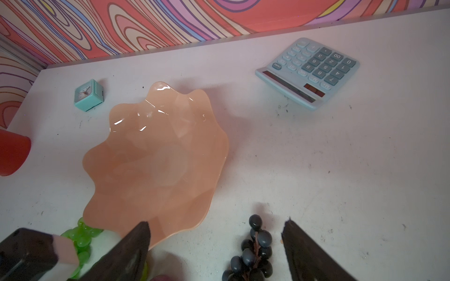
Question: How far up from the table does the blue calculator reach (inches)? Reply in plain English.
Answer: It stands 1.7 inches high.

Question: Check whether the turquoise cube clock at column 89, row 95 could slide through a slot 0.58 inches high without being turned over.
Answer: no

